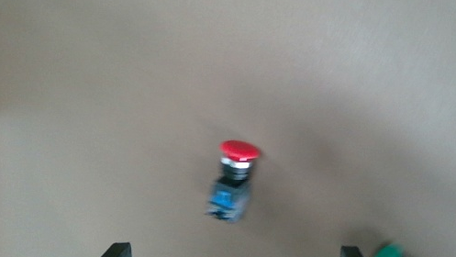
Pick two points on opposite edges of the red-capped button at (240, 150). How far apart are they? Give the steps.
Physical size ≈ 3.8 cm
Edge pixels: (222, 150), (259, 150)
Size in the image = 259 - 222 = 37 px
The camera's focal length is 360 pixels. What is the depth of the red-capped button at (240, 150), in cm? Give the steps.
Distance = focal length × physical size / size in the image = 360 × 3.8 / 37 = 37.0 cm
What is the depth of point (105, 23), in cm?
41.2
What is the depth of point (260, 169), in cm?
37.6
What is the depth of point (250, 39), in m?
0.36
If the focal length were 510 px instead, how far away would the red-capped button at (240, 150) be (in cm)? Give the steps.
Distance = focal length × physical size / size in the image = 510 × 3.8 / 37 = 52.4 cm
